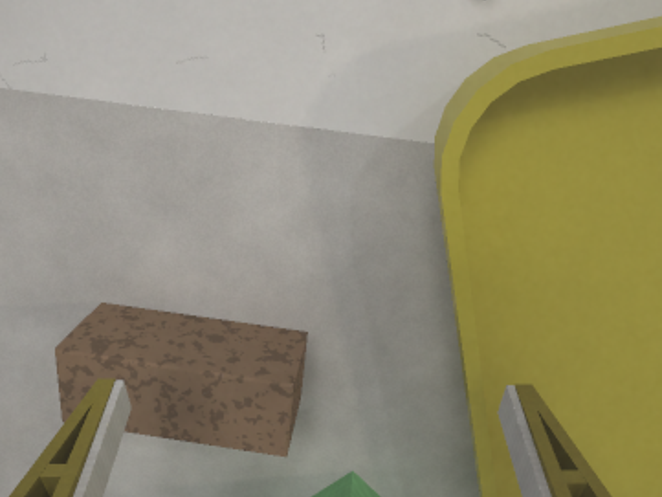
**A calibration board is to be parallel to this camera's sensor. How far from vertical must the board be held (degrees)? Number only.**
68

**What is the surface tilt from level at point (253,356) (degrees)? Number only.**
90

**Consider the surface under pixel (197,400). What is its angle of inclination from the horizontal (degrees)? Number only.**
0

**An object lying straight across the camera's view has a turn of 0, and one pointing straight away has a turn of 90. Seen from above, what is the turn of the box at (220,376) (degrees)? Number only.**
6

